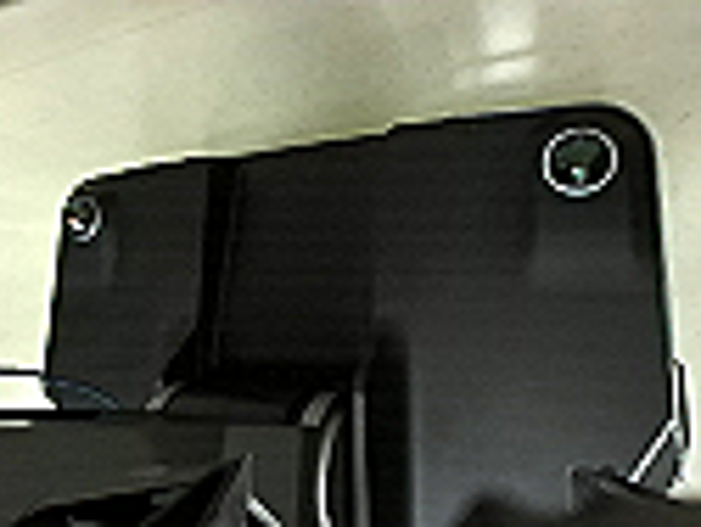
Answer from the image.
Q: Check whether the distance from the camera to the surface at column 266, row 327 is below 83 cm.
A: yes
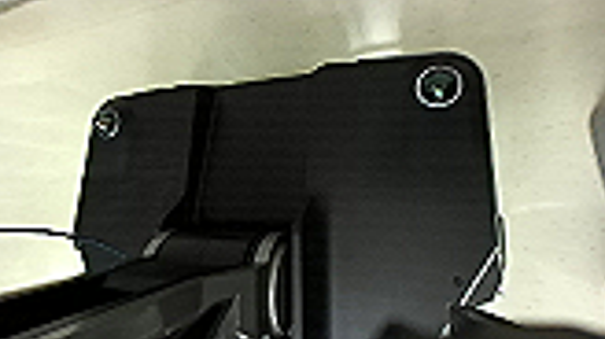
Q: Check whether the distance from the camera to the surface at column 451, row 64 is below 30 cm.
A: no
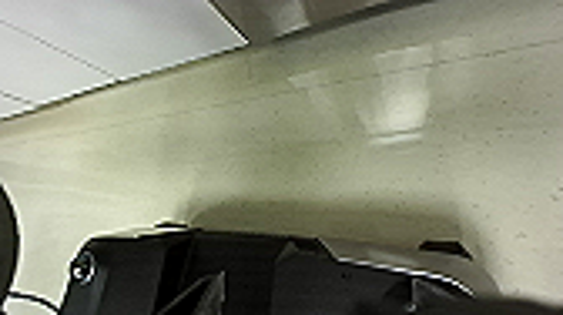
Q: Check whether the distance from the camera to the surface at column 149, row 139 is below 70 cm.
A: no
